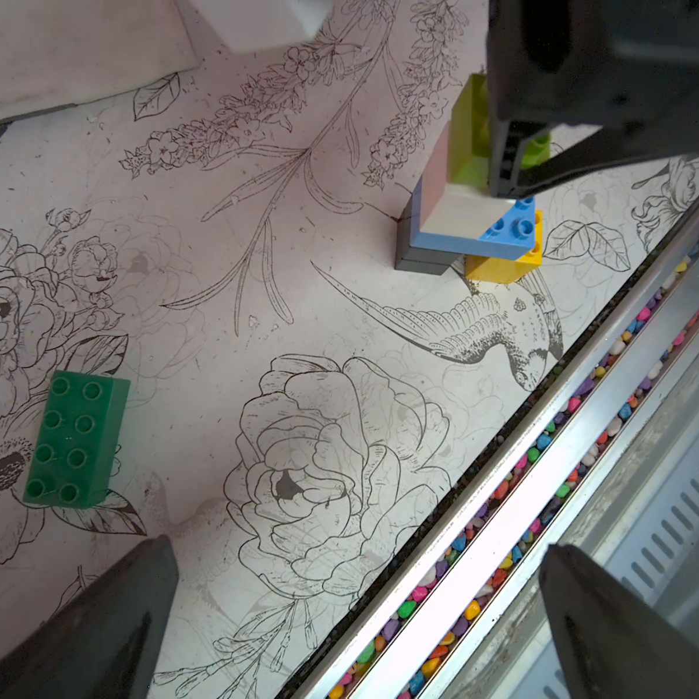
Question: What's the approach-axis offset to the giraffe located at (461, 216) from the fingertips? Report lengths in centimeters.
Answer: 12.2 centimeters from the fingertips.

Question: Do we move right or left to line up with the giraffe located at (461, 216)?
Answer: The giraffe located at (461, 216)? right.

